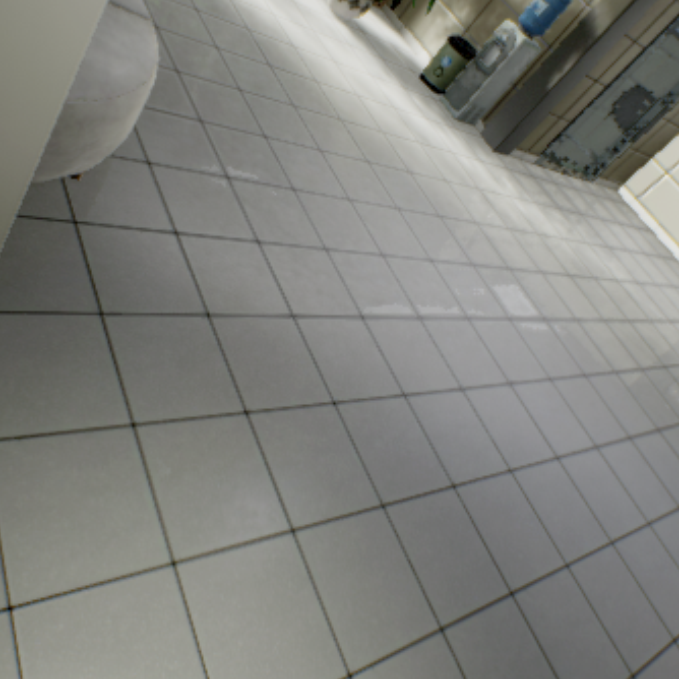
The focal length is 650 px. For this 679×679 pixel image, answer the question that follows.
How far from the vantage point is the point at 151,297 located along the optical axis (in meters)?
2.76

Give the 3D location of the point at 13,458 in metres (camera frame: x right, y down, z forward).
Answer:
(-1.02, 0.36, 2.03)

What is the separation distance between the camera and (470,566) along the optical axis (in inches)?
116

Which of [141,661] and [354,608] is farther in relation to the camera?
[354,608]

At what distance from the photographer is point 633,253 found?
24.9 ft

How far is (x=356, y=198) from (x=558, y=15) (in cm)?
346

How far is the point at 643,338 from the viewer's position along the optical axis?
19.7 feet

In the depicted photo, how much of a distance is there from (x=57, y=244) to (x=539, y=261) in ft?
13.9

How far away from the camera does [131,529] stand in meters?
2.13

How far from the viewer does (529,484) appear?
11.8ft

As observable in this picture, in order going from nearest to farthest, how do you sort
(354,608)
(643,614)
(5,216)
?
(5,216) < (354,608) < (643,614)

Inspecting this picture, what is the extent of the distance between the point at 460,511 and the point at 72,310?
194 cm

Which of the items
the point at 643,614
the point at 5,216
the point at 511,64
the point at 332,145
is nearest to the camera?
the point at 5,216

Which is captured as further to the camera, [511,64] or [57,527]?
[511,64]

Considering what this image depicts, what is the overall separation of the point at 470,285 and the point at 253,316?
2062 mm

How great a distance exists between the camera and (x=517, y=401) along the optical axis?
4.03m

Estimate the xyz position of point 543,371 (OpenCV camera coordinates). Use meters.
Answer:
(1.36, 0.19, 4.48)

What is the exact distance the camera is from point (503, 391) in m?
4.01

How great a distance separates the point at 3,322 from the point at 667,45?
24.2 ft

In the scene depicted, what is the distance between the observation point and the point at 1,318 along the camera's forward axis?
2.28 meters

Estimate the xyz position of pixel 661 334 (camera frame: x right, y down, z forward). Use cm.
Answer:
(306, -8, 636)

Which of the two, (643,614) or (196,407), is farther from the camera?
(643,614)

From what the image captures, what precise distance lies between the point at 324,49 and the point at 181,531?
5.01m
